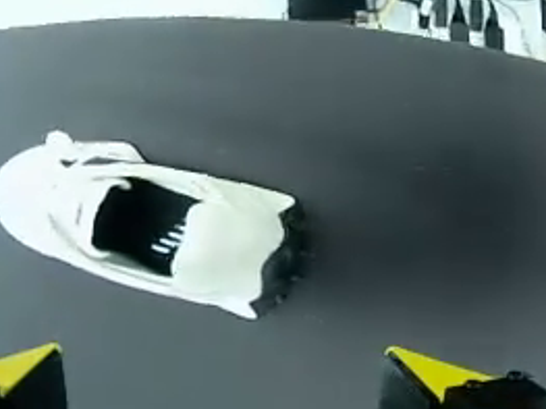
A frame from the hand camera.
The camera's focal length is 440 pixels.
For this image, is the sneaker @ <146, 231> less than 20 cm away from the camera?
Nope
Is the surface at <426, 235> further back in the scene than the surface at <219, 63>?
Nope
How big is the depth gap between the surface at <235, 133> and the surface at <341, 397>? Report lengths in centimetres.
4.9 cm
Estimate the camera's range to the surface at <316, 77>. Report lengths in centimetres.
32.3 cm
